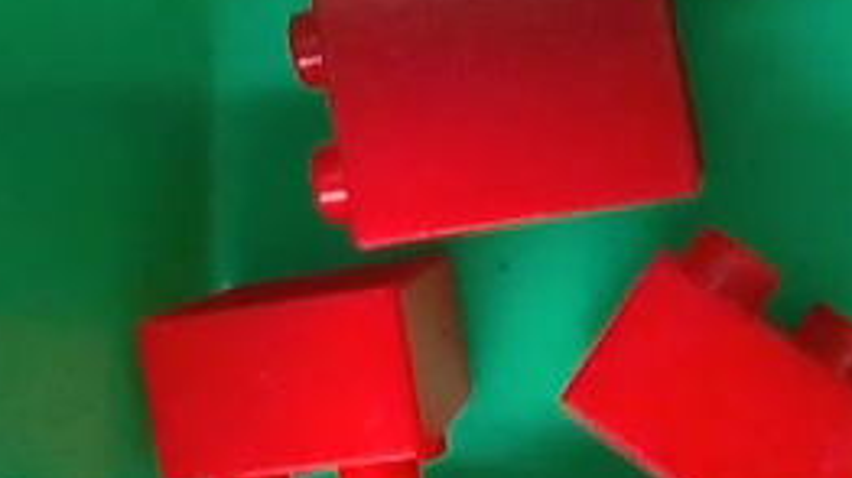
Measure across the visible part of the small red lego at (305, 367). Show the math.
True span ~ 2.1 cm
Edges: (291, 282), (323, 471)
Span in the image = sqrt((323 - 291)**2 + (471 - 282)**2) = 192 px
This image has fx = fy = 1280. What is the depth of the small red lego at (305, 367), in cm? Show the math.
Distance = focal length * true span / span in the image = 1280 * 2.1 / 192 = 14.0 cm
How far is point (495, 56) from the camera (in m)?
0.139
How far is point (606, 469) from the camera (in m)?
0.167
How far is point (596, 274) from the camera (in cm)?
16.8
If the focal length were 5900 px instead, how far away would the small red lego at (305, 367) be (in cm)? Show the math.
Distance = focal length * true span / span in the image = 5900 * 2.1 / 192 = 64.5 cm
